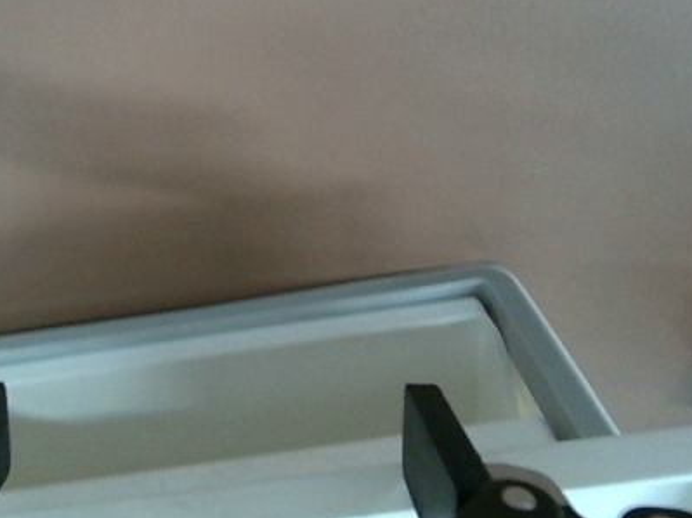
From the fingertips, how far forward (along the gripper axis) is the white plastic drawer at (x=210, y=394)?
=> 142 mm.
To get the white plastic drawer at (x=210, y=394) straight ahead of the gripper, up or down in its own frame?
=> Down.
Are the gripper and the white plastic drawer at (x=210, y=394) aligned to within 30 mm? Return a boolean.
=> False
